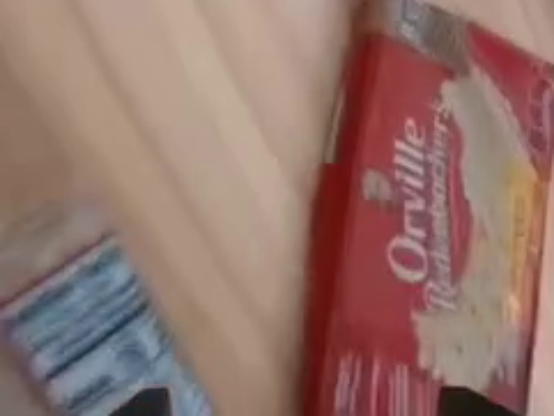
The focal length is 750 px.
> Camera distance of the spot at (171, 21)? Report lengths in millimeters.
224 millimeters
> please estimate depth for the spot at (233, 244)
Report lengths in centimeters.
22.4 centimeters
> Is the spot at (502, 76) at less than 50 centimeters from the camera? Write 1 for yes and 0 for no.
1
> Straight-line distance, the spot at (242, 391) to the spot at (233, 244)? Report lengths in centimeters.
4.4 centimeters
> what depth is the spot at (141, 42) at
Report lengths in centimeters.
21.6 centimeters
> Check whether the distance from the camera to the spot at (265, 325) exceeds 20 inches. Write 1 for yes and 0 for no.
0
